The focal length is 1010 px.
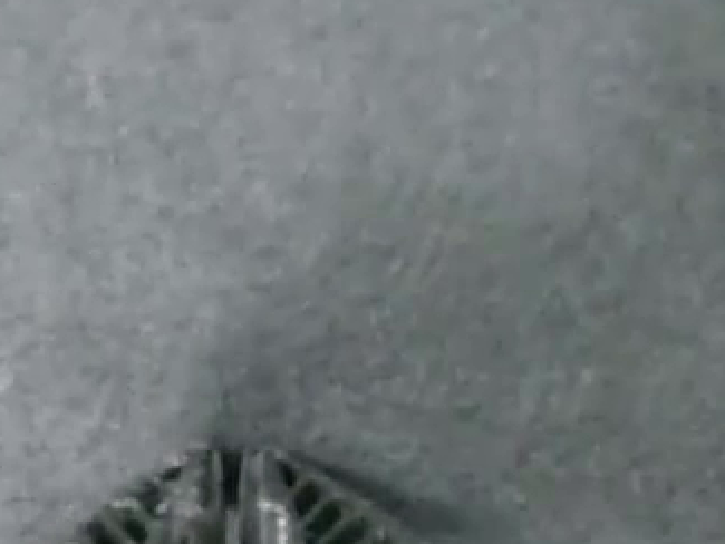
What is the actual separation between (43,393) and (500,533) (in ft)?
0.189

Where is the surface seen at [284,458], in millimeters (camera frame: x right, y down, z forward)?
(-9, 22, 117)

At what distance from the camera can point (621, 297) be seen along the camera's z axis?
11.6cm

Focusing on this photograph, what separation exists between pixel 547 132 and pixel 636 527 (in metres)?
0.048

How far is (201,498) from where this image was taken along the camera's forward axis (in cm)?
10.9

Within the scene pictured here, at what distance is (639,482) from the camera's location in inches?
4.71

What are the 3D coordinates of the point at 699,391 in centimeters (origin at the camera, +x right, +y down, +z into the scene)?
(3.8, 1.4, 11.8)

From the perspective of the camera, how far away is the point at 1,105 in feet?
0.370

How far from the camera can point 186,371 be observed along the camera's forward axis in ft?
0.387

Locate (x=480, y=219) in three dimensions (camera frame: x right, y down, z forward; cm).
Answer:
(1.3, -0.6, 11.4)

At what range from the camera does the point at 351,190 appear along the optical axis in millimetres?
114

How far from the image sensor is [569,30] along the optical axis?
0.110 metres

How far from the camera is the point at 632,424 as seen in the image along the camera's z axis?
11.8cm

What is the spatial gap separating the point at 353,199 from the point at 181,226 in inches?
0.78

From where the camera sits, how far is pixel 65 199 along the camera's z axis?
115 mm

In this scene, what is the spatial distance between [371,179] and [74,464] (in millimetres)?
50
